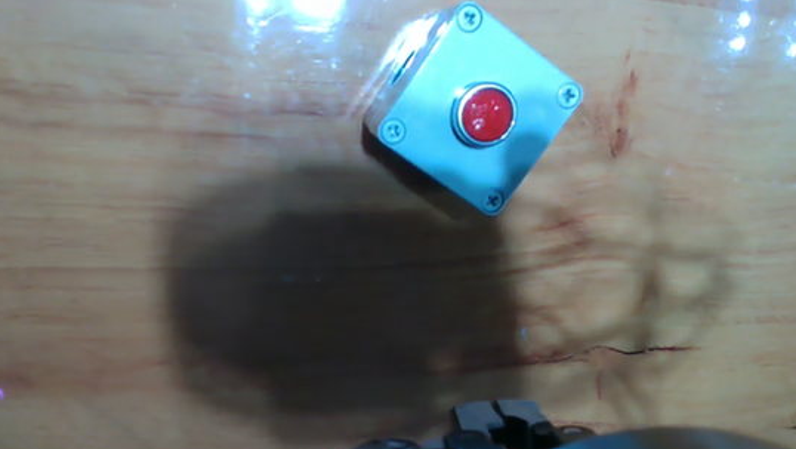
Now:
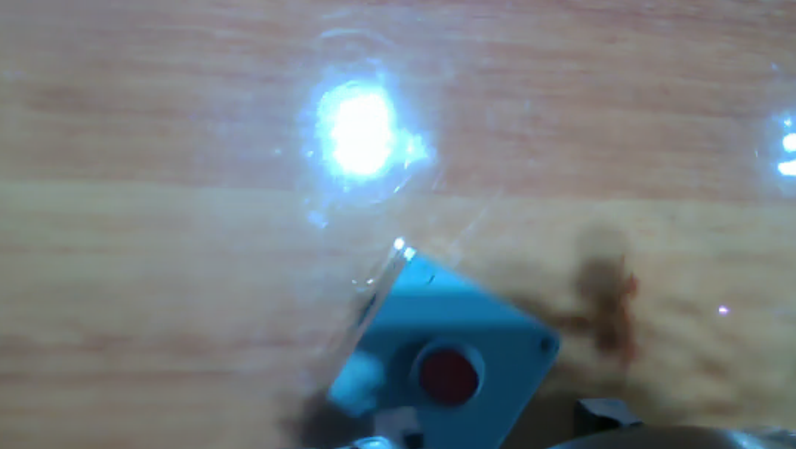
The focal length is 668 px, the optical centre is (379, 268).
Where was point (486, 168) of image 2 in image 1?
out of view
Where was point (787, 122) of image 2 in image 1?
out of view
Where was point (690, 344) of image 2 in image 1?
[672, 138]
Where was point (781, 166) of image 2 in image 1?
out of view
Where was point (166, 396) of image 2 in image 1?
[205, 153]
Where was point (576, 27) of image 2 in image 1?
out of view
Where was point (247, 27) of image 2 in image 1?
out of view
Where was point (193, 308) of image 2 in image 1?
[233, 70]
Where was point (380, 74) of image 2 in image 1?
out of view
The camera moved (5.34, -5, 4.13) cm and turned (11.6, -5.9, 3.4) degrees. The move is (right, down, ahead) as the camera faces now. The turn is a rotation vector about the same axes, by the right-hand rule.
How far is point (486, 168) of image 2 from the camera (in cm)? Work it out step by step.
In image 1: out of view, so can't triangulate
Depth by eye: about 35.4 cm
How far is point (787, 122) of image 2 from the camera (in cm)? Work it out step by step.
In image 1: out of view, so can't triangulate
Depth by eye: about 35.6 cm
